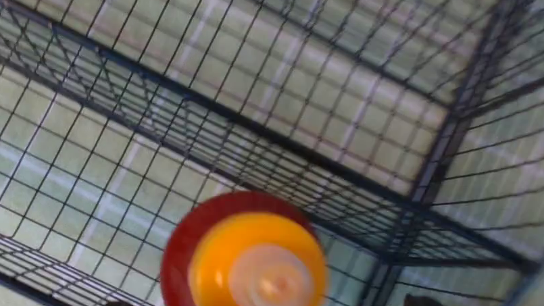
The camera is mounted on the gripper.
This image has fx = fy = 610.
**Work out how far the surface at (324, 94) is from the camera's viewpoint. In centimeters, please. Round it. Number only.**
34

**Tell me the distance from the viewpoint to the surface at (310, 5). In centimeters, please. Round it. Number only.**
34

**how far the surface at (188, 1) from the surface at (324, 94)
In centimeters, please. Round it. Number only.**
9

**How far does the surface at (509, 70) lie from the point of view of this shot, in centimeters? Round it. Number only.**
35

